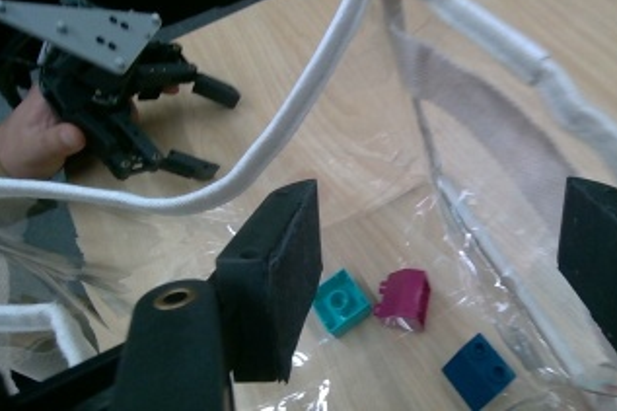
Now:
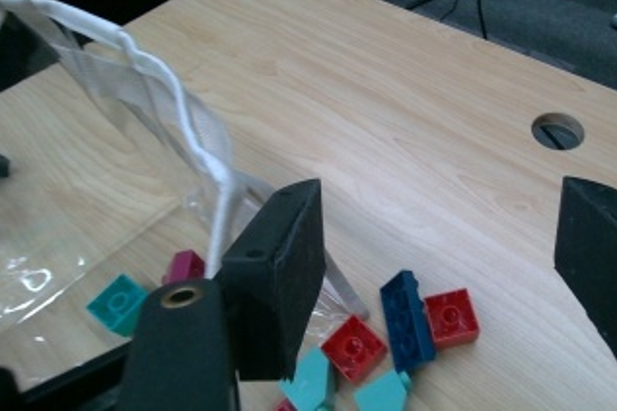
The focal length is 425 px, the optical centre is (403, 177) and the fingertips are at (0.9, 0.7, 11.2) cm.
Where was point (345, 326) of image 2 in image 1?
out of view
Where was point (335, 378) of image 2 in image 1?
out of view
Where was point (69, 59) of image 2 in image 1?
[401, 49]
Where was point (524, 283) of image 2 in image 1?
out of view
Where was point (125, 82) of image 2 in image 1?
[452, 90]
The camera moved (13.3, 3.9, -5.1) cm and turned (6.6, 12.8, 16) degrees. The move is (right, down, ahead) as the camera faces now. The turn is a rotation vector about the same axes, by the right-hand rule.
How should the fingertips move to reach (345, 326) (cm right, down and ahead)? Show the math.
In image 1: out of view, so can't triangulate
Depth by eye ~ 28.6 cm
Right of the camera = (x - centre x) * depth / focal length = (345 - 403) * 28.6 / 425 = -3.9 cm
Down from the camera = (y - centre y) * depth / focal length = (326 - 177) * 28.6 / 425 = 10.0 cm
From the fingertips = (right, down, depth) - fingertips = (-3.9, 10.0, 28.6) - (0.9, 0.7, 11.2) = (-4.8, 9.3, 17.4) cm
Would closing now pinch that exact spot? no
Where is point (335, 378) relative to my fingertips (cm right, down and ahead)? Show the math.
In image 1: out of view, so can't triangulate
Depth by eye ~ 27.8 cm
Right of the camera ~ -4.5 cm
Down from the camera ~ 13.3 cm
From the fingertips = (right, down, depth) - fingertips = (-4.5, 13.3, 27.8) - (0.9, 0.7, 11.2) = (-5.4, 12.6, 16.6) cm
Would closing now pinch that exact spot? no
